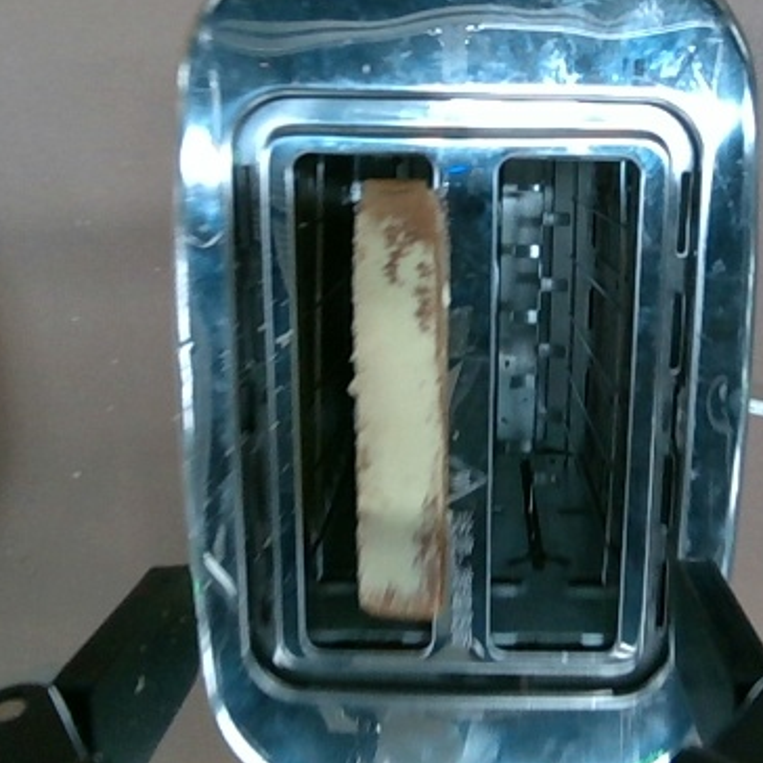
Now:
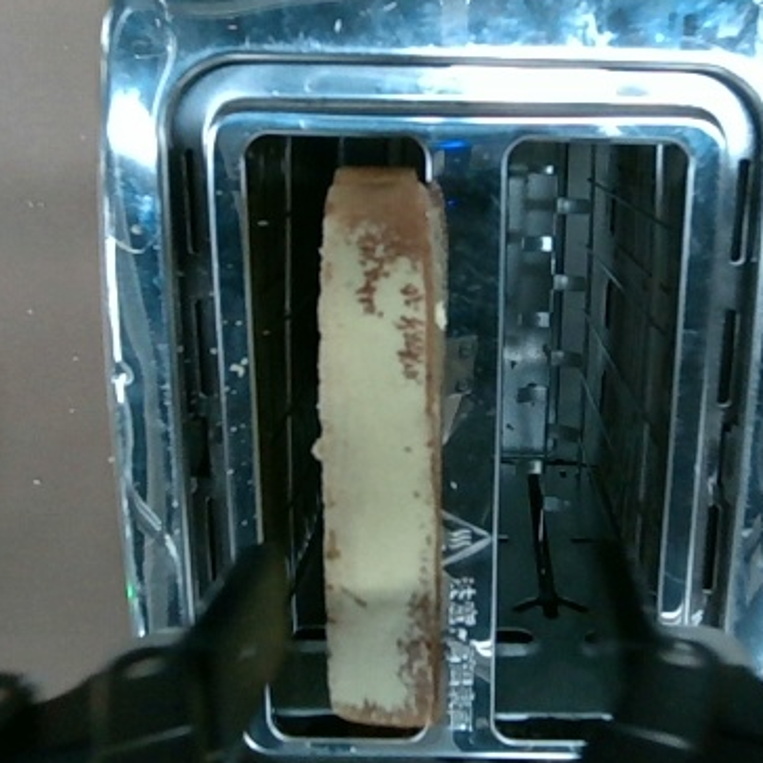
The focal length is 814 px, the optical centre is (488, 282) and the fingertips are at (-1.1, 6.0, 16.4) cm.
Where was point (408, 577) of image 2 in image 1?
[422, 484]
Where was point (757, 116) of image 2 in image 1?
[694, 138]
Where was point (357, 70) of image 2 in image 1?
[380, 103]
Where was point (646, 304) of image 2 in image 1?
[616, 296]
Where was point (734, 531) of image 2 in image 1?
[684, 474]
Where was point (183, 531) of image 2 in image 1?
[236, 474]
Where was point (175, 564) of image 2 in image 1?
[228, 503]
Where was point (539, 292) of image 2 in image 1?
[530, 295]
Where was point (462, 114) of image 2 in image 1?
[462, 136]
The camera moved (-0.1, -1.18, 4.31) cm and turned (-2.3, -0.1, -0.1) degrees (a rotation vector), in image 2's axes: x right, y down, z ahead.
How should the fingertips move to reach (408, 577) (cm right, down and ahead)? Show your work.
Same point in image 1: (422, 484)
Lens distortion: small
Corrected for the turn = (422, 484) rotated by (2.3, 0.1, 0.1) degrees = (424, 449)
Shift in y = 449 - 577 = -128 px
Pixels from centre = 449 - 282 = 167 px
Depth = (focal length · move down - pixels from centre · move ahead) / shift = (814 · (-1.18) - 167 · 4.31) / (-128) = (-960.52 - 719.77) / (-128) = -1680.29 / (-128) = 13.1 cm
Right of the camera = (x - centre x) · depth / focal length = (408 - 488) · 13.1 / 814 = -1.3 cm
Down from the camera = (y - centre y) · depth / focal length = (577 - 282) · 13.1 / 814 = 4.7 cm
From the fingertips = (right, down, depth) - fingertips = (-1.3, 4.7, 13.1) - (-1.1, 6.0, 16.4) = (-0.2, -1.3, -3.3) cm
Would closing now pinch that exact spot? maybe
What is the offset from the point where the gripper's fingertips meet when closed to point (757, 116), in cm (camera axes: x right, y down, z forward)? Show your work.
Same point in image 1: (694, 138)
Lens distortion: small
Corrected for the turn = (694, 138) rotated by (2.3, 0.1, 0.1) degrees = (697, 104)
Shift in x = 697 - 757 = -60 px
Pixels from centre = 697 - 488 = 209 px
Depth = (focal length · move right - pixels from centre · move ahead) / shift = (814 · (-0.1) - 209 · 4.31) / (-60) = (-81.4 - 900.79) / (-60) = -982.19 / (-60) = 16.4 cm
Right of the camera = (x - centre x) · depth / focal length = (757 - 488) · 16.4 / 814 = 5.4 cm
Down from the camera = (y - centre y) · depth / focal length = (116 - 282) · 16.4 / 814 = -3.3 cm
From the fingertips = (right, down, depth) - fingertips = (5.4, -3.3, 16.4) - (-1.1, 6.0, 16.4) = (6.5, -9.3, 0.0) cm
Would closing now pinch that exact spot? no
